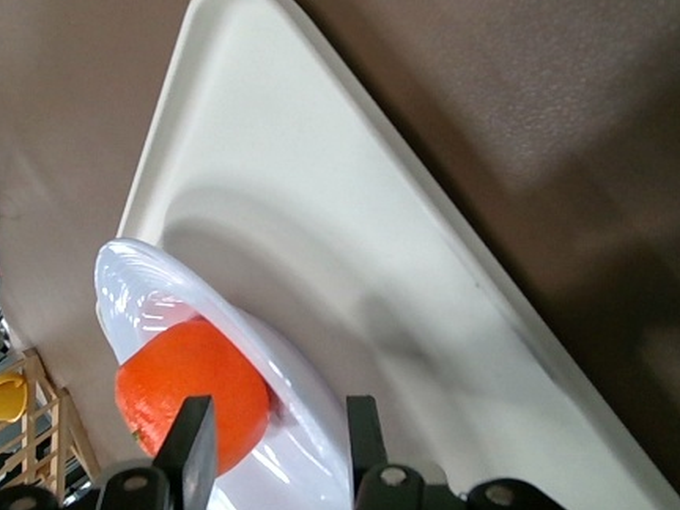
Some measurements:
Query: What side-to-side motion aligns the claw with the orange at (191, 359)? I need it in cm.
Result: left: 4.2 cm
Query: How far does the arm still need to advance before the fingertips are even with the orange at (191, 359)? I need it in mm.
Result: 91 mm
